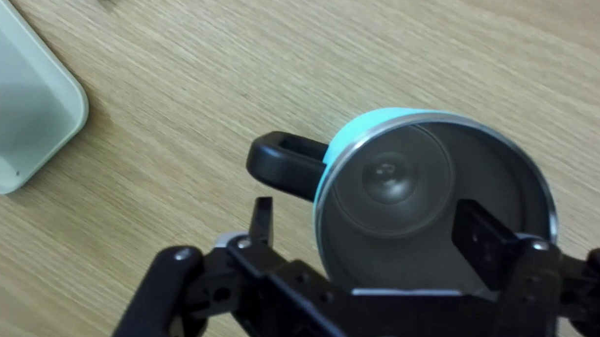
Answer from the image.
What distance separates pixel x=14, y=163 from the camera? A rough figure will do. Don't use digits.
Two hundred seventy-one millimetres
Say the depth of pixel x=134, y=34. A rough figure will do. Don't use digits.
Two hundred forty-nine millimetres
At what distance from the camera does pixel x=268, y=19 appear? A rough figure will do. Don't use digits.
Two hundred thirty-eight millimetres
Depth difference? pixel x=189, y=83 vs. pixel x=342, y=315. A rough figure will do. Don't use digits.
One hundred seventy-four millimetres
Pixel x=55, y=48 from pixel x=14, y=163, distance? A rough figure will do. Don't use digits.
Ninety-two millimetres
Pixel x=342, y=315 from pixel x=189, y=83, distance? A rough figure will do. Don't use digits.
Two hundred fifteen millimetres
Guess how far pixel x=121, y=164 is from the lens. A rough figure will do. Don't use digits.
Two hundred sixty-eight millimetres
